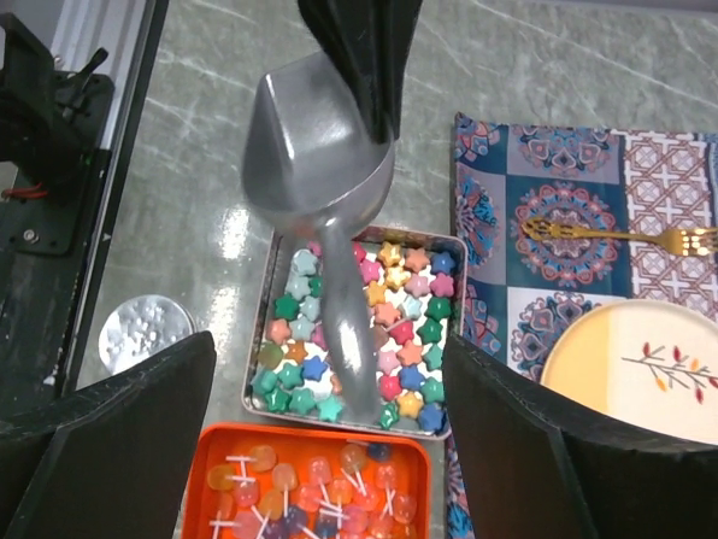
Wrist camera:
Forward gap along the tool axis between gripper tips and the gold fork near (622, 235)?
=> Around 25.5 cm forward.
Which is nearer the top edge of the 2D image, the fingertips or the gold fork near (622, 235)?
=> The gold fork near (622, 235) is closer to the top edge than the fingertips.
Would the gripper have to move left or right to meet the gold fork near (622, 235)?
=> Right!
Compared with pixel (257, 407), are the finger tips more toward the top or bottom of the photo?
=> The finger tips are closer to the top edge than pixel (257, 407).
